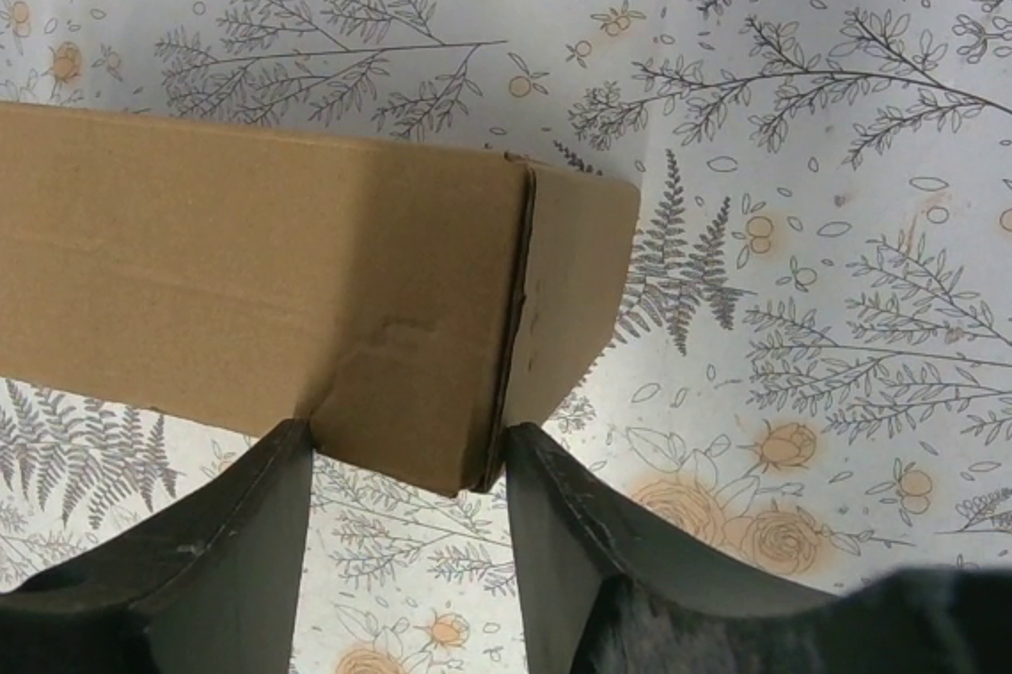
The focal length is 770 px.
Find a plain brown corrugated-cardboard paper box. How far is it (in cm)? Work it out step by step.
Pixel: (237, 277)
Edge pixels: (89, 394), (152, 119)
Apparent span = sqrt((152 - 89)^2 + (394 - 119)^2) = 282 px
True span: about 5.9 cm
Depth = focal length * true span / apparent span = 770 * 5.9 / 282 = 16.1 cm
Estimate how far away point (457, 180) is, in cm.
13.2
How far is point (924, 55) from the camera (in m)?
0.254
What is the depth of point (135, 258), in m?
0.155
